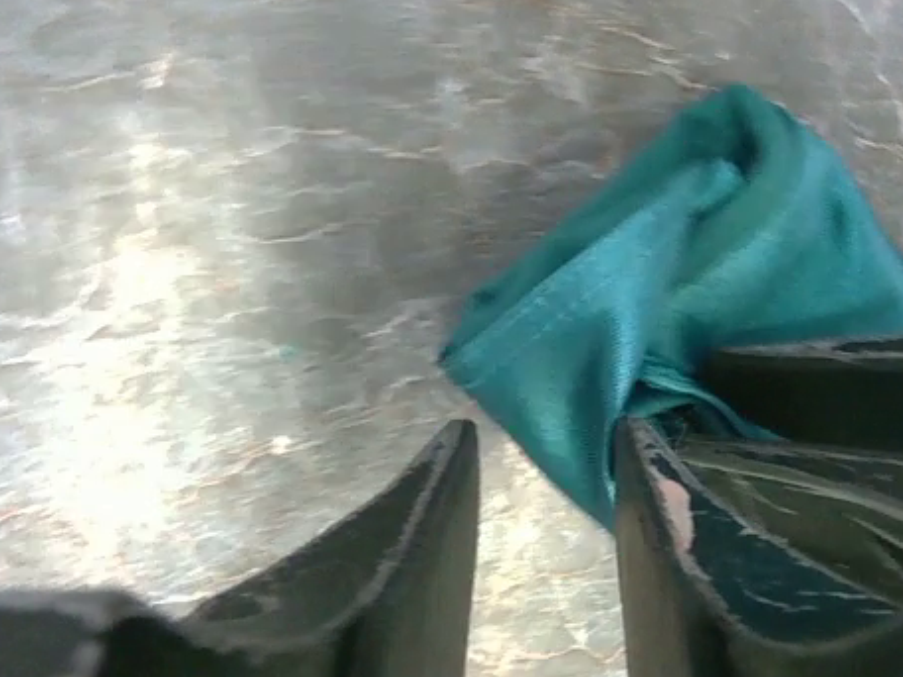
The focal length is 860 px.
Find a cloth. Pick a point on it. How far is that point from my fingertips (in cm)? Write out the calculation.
Where the fingertips would meet: at (543, 440), depth: about 14.9 cm
Cloth: at (723, 252), depth: about 16.2 cm
Forward = object depth - fingertip depth = 16.2 - 14.9 = 1.3 cm
Right of the fingertips: about 3.4 cm
Down from the fingertips: about -3.4 cm
Total distance = sqrt(forward^2 + right^2 + down^2) = sqrt(1.3^2 + 3.4^2 + (-3.4)^2) = 5.0 cm
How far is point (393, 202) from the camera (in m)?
0.164
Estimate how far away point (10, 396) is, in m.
0.153
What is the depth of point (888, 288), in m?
0.179
